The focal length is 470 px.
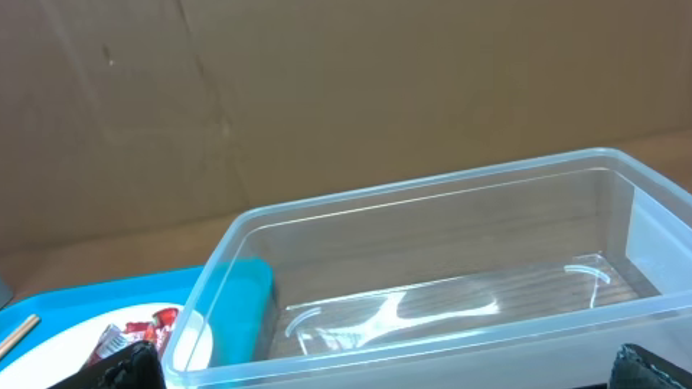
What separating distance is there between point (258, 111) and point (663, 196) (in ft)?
1.494

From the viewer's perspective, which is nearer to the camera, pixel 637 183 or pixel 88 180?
pixel 637 183

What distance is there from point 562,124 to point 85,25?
596 mm

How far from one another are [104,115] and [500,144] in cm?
50.8

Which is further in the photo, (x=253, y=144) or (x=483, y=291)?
(x=253, y=144)

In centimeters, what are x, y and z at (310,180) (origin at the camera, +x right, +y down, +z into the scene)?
(-4.6, -1.8, 63.8)

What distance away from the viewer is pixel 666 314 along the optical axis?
0.210 m

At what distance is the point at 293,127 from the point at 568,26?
36.3 cm

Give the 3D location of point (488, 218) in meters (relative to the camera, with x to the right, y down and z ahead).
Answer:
(0.121, 0.020, 0.389)

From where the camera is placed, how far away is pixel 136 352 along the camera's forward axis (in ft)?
0.297

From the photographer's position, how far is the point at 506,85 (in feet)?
1.902

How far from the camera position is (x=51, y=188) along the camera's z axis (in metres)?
0.647

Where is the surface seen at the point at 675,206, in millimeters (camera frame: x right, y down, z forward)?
(210, 8, 280)

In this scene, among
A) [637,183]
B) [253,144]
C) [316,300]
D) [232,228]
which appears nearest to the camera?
[637,183]

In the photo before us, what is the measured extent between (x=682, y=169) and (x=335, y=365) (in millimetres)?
486

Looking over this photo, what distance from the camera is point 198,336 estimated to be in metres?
0.282

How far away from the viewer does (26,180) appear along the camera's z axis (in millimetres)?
644

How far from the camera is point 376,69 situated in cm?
57.5

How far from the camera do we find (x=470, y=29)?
552 mm

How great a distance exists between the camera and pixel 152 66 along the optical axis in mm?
578

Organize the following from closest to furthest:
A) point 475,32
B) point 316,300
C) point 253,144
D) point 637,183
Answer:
point 637,183
point 316,300
point 475,32
point 253,144

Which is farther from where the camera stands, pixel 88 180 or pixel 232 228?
pixel 88 180

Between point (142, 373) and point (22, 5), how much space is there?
0.615m
